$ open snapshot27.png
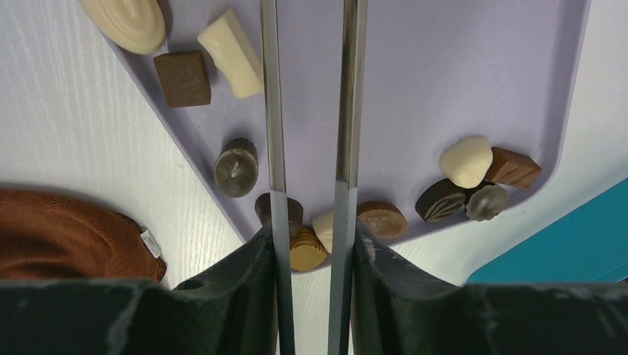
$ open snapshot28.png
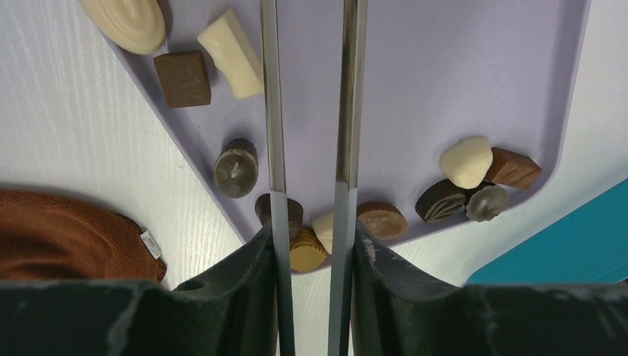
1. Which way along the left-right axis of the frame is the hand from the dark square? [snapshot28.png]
right
